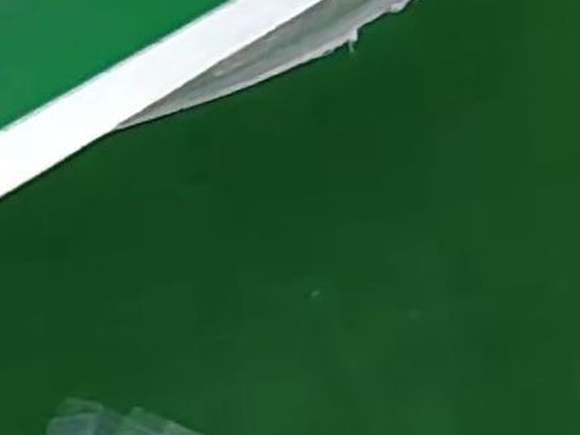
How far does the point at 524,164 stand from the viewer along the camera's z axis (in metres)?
0.47

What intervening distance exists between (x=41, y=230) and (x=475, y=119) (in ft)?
0.76

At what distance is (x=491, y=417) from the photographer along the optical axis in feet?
1.24

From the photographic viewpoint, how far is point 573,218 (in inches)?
17.66

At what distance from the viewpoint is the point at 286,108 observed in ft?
1.62

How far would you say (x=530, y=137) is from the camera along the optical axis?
0.49 metres

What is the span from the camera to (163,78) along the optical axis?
51.1 cm

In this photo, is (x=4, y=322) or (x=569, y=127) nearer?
(x=4, y=322)

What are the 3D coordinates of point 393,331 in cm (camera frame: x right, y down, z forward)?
(4.3, 4.8, 40.4)

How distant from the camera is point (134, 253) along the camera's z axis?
0.42 m

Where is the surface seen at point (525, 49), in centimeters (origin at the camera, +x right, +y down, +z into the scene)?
(13.4, -9.7, 54.4)

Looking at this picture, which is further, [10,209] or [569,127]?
[569,127]

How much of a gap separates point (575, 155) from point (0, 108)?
1.002ft

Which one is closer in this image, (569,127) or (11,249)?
(11,249)

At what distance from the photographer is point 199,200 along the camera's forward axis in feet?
1.43

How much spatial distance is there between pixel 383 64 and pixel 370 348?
0.19 m

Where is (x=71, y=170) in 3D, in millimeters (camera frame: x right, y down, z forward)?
(-109, -23, 456)

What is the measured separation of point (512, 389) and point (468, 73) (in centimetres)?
20.5

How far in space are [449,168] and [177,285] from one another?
154 millimetres

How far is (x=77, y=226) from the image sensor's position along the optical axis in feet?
1.42

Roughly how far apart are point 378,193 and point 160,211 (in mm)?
105
